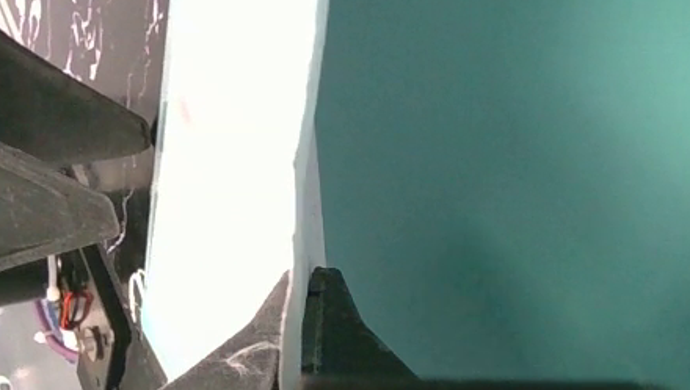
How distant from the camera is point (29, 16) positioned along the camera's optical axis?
44.4 centimetres

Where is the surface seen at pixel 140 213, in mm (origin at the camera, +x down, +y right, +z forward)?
(9, -92, 307)

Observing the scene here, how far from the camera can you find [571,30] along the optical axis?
0.12 metres

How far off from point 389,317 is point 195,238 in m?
0.11

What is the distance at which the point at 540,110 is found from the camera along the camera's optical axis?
12.5 cm

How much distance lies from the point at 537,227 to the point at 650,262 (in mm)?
24

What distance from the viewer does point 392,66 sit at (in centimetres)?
15.9

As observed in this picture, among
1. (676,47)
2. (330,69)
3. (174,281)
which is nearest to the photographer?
(676,47)

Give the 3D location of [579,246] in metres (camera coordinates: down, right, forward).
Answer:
(0.009, 0.042, 0.122)

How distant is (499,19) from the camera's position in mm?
131

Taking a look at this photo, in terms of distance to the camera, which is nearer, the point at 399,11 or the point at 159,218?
the point at 399,11

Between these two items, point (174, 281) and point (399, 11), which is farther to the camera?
point (174, 281)

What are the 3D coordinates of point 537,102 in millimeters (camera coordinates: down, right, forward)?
(-17, 35, 125)

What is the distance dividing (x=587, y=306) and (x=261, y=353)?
62 millimetres

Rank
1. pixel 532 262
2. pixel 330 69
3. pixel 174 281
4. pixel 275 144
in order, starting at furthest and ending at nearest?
pixel 174 281, pixel 275 144, pixel 330 69, pixel 532 262

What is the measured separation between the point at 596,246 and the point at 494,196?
0.083ft

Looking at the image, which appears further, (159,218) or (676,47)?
(159,218)

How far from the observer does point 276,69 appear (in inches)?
7.83

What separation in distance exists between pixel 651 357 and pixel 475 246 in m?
0.04

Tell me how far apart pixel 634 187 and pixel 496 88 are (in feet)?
0.12

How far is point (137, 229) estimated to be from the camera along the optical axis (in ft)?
1.02

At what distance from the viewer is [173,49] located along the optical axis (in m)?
0.25

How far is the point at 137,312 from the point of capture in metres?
0.33
